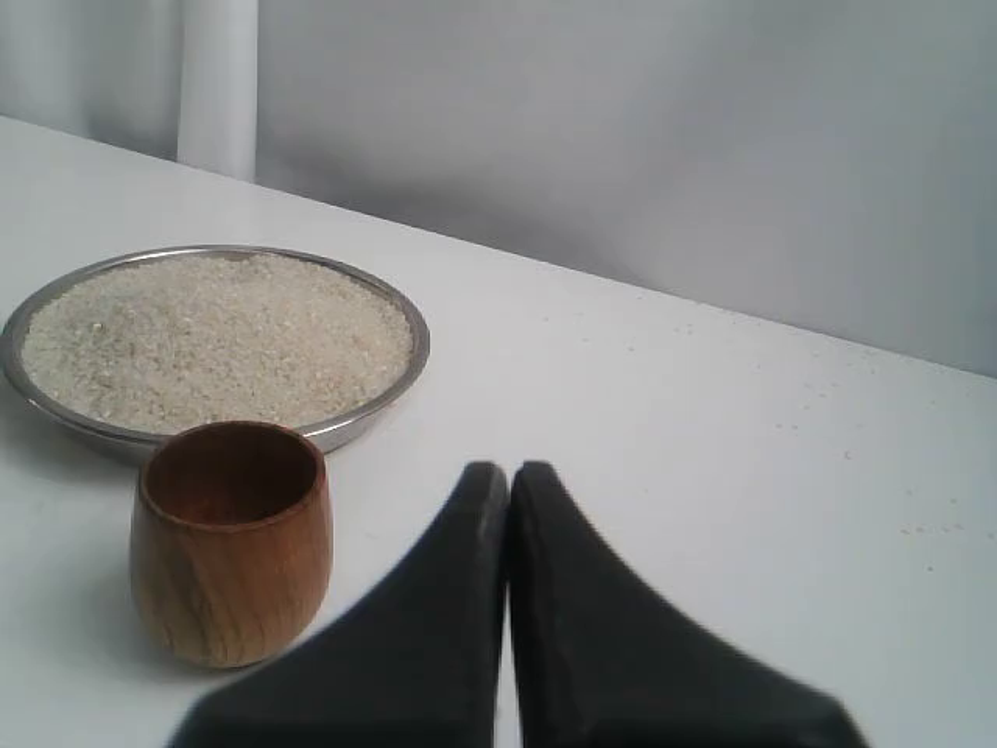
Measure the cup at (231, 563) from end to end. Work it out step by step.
Physical size ≈ 9.4 cm
Opposite edges: (231, 421), (231, 667)
Size in the image = 667 - 421 = 246 px
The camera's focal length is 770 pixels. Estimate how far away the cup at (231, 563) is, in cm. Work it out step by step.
Depth = focal length * physical size / size in the image = 770 * 9.4 / 246 = 29.4 cm
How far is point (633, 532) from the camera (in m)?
0.418
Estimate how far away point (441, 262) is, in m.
0.702
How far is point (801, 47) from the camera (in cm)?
61.2
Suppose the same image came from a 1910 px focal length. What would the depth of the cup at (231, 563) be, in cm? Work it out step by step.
Depth = focal length * physical size / size in the image = 1910 * 9.4 / 246 = 73.0 cm
